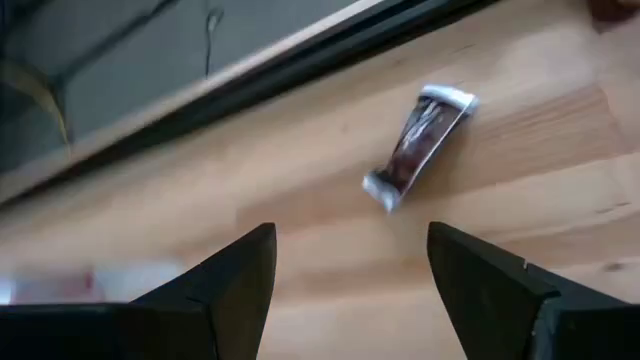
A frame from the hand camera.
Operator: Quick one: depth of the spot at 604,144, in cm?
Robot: 14.9 cm
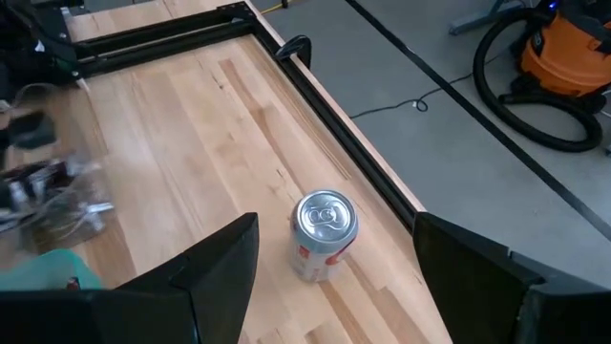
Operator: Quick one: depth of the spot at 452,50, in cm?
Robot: 206.4 cm
